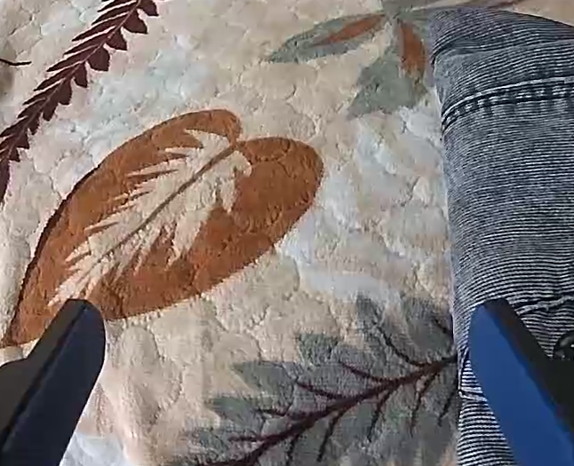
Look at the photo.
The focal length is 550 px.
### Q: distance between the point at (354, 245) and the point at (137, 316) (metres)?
Around 0.091 metres

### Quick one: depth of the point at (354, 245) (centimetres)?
Around 21.2 centimetres

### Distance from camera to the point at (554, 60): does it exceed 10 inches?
No

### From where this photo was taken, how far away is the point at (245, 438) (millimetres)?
Around 183 millimetres

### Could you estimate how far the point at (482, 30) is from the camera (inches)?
Around 8.5 inches

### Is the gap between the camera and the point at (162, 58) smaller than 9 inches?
No

